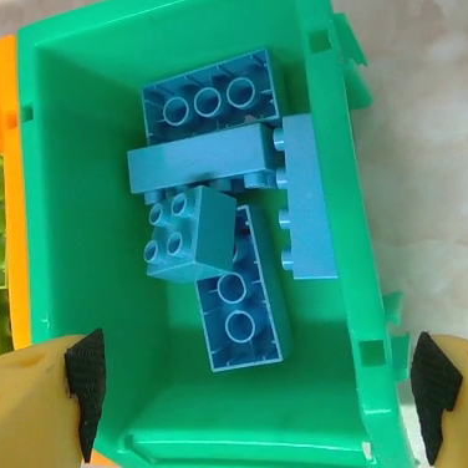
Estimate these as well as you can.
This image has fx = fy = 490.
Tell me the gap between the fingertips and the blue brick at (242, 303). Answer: 115 millimetres.
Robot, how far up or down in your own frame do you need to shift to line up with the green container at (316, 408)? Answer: Down: 88 millimetres.
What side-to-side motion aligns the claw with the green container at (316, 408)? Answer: Right: 23 millimetres.
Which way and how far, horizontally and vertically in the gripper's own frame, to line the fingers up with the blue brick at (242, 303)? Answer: Left: 5 millimetres, down: 66 millimetres.
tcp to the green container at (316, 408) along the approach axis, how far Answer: 59 millimetres.
